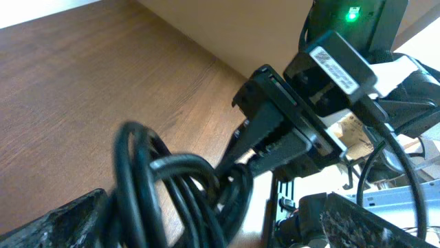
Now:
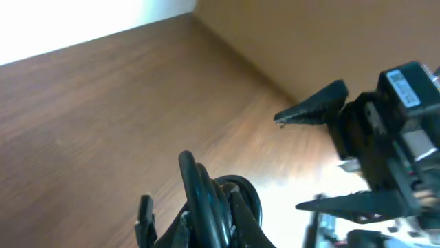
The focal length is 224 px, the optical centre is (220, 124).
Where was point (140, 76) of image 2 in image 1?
[69, 68]
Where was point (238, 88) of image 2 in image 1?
[186, 72]
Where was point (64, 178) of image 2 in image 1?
out of view
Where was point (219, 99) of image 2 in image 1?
[166, 85]
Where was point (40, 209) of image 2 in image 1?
out of view
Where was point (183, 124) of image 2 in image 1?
[127, 116]
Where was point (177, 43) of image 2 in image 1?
[112, 27]
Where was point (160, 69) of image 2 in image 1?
[94, 58]
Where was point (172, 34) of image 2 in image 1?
[105, 18]
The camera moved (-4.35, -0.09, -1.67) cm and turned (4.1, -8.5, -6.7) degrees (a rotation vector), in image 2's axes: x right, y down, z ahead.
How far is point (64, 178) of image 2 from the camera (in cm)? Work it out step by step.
In image 1: out of view, so can't triangulate
Depth by eye ≈ 37.0 cm
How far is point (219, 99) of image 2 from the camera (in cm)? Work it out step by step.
In image 1: (166, 85)
Lens distortion: small
Corrected for the turn = (166, 85) rotated by (-4.1, 8.5, 6.7) degrees = (204, 98)
Disparity in x = 204 − 219 = -15 px
Pixels from centre = 204 − 220 = -16 px
Depth = (focal length × move right − pixels from centre × move ahead) ÷ disparity = (224 × (-4.35) − (-16) × (-1.67)) ÷ (-15) = (-974.4 − 26.72) ÷ (-15) = -1001.12 ÷ (-15) = 66.7 cm
